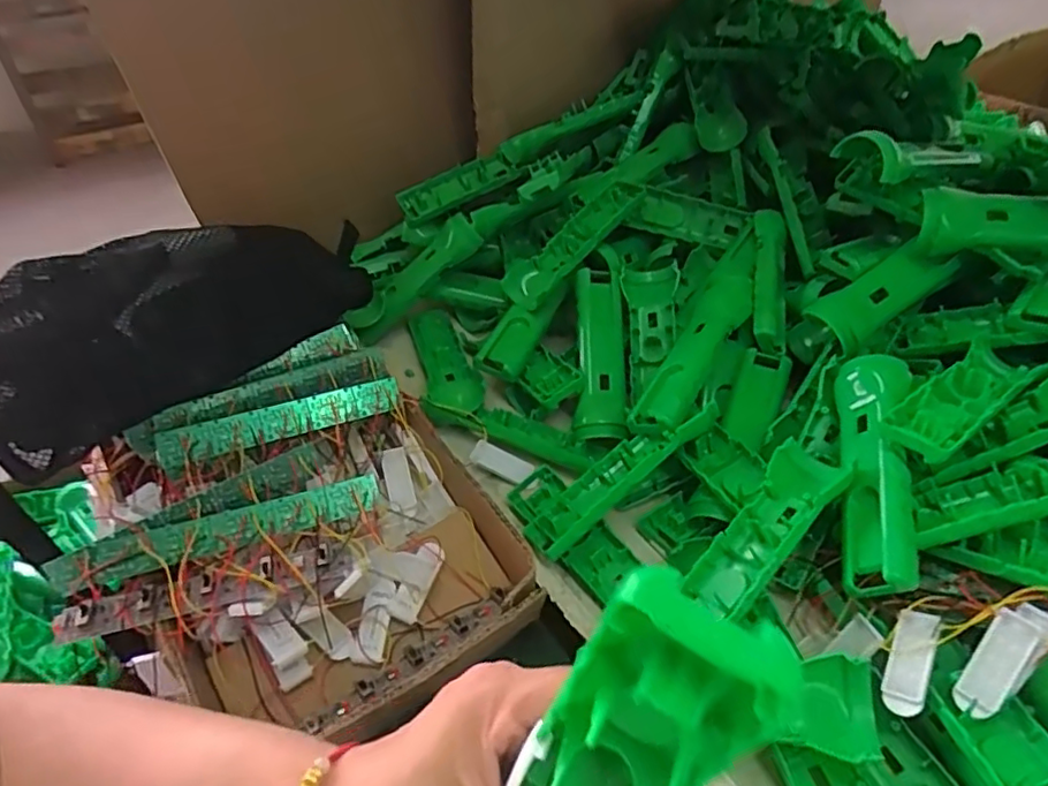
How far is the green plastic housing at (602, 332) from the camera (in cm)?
59.8
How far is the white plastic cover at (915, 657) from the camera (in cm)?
37.6
